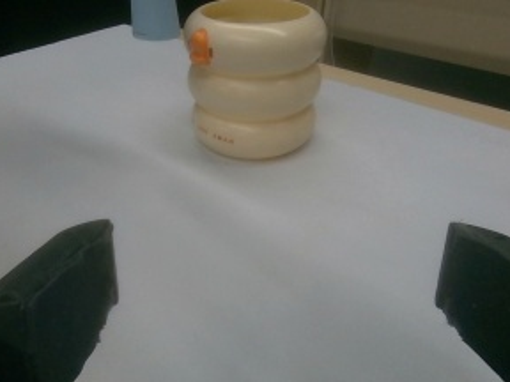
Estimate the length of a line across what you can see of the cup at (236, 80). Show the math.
Actual size: about 9.7 cm
Opposite edges: (188, 80), (319, 80)
Size in pixels = 319 - 188 = 131 px
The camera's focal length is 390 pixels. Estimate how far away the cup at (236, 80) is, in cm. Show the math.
Distance from the camera = focal length * actual size / size in pixels = 390 * 9.7 / 131 = 28.9 cm
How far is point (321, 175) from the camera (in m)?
0.292
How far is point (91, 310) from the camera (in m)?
0.078
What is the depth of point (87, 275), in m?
0.077
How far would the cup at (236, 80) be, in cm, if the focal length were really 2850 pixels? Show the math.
Distance from the camera = focal length * actual size / size in pixels = 2850 * 9.7 / 131 = 211.0 cm
